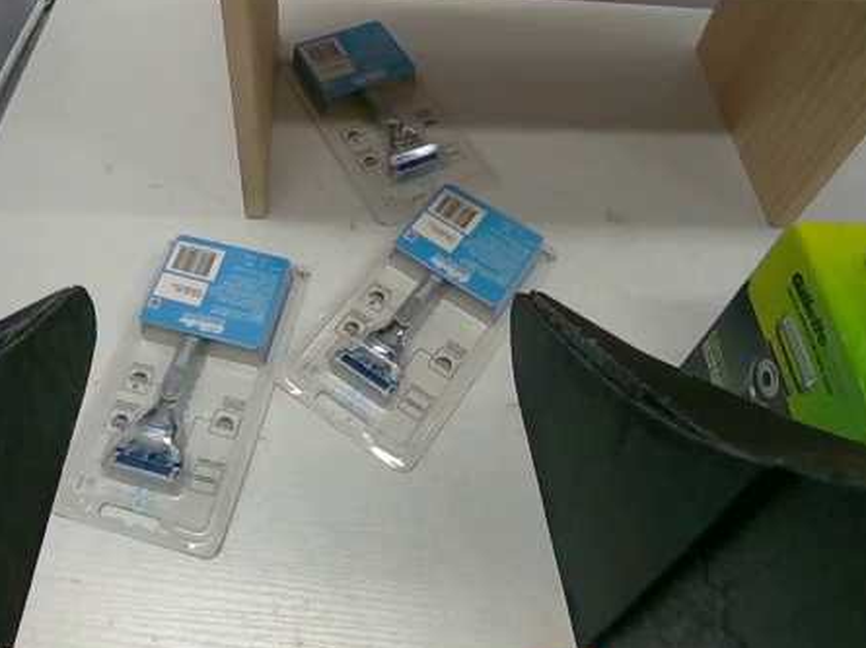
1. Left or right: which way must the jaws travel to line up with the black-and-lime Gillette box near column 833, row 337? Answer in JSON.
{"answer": "right"}
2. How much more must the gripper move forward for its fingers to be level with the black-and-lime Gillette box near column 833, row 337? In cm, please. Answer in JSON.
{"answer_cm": 7.4}
